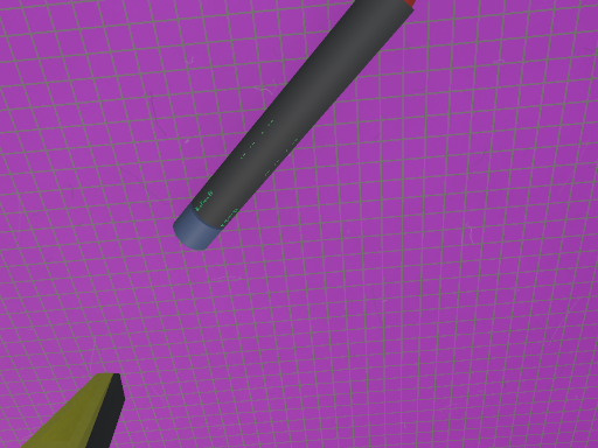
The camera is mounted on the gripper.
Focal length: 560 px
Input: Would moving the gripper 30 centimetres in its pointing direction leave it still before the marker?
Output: nope
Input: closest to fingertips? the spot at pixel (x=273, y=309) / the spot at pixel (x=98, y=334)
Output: the spot at pixel (x=273, y=309)
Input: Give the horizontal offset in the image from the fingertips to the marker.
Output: 1.2 centimetres to the left
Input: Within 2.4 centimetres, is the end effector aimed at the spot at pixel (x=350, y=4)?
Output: nope
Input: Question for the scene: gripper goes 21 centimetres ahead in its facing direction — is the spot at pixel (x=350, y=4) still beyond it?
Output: nope
